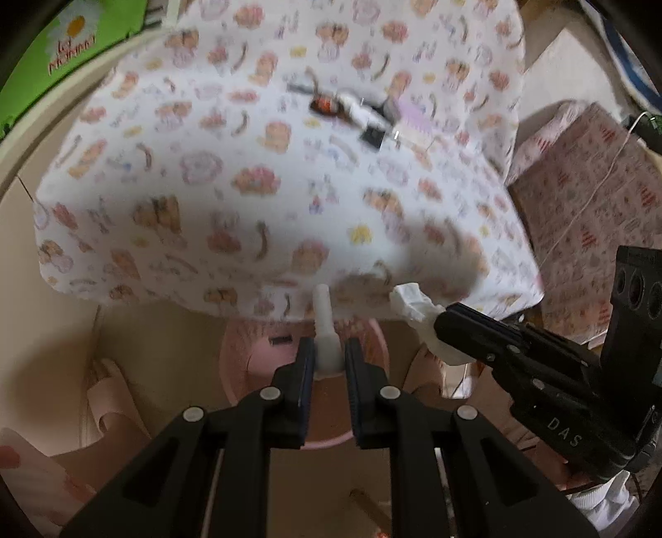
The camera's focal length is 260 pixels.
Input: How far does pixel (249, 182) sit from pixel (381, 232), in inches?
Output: 3.9 in
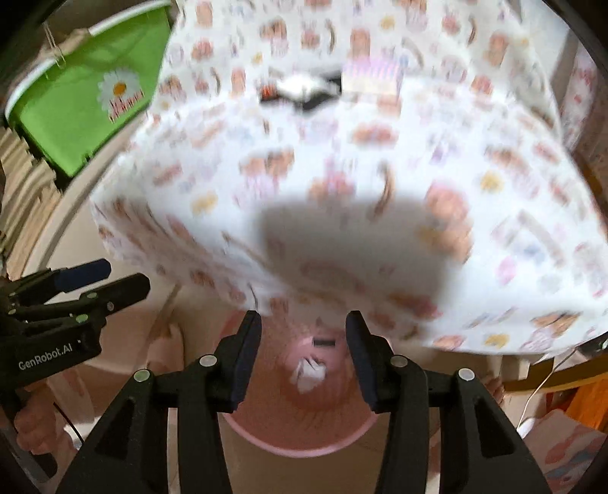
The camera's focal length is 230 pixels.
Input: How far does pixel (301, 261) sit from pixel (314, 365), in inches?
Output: 15.5 in
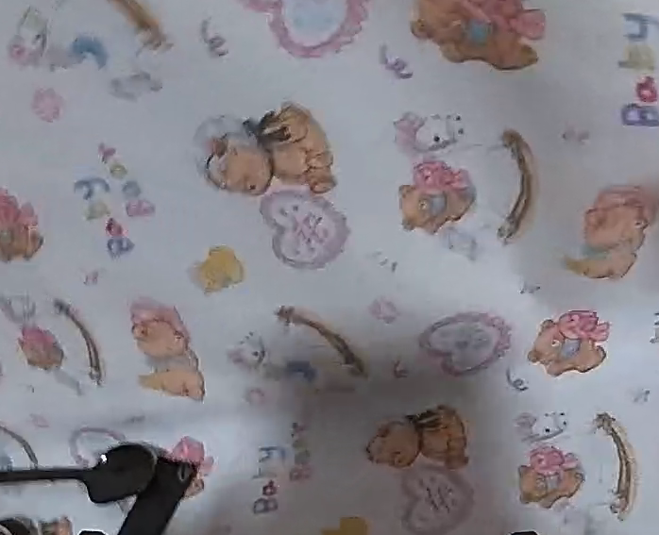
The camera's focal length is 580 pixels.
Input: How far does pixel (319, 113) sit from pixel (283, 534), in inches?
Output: 5.5 in
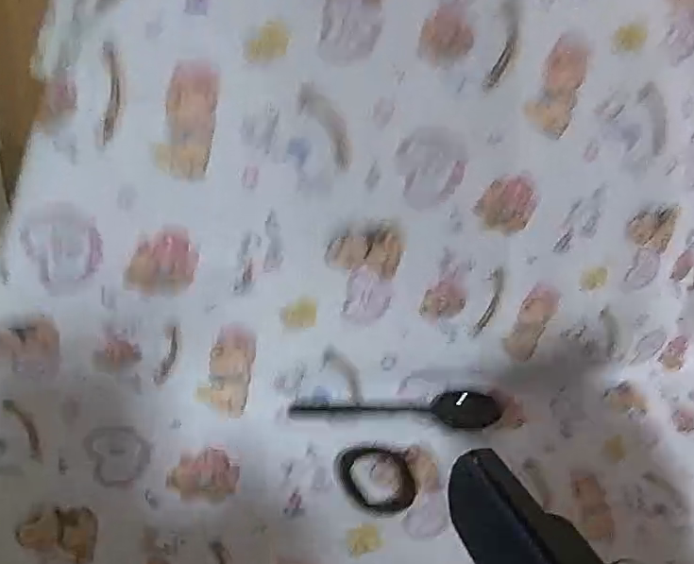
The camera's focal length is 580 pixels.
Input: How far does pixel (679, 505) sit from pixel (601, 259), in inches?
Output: 6.0 in
